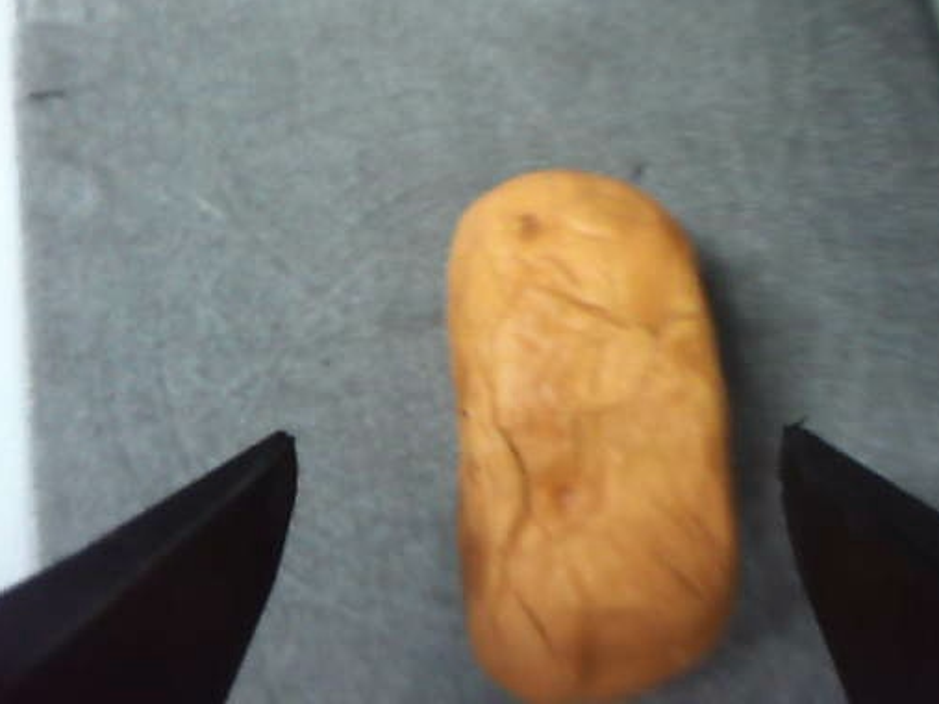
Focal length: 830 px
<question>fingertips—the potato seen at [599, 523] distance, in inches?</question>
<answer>0.7 in</answer>
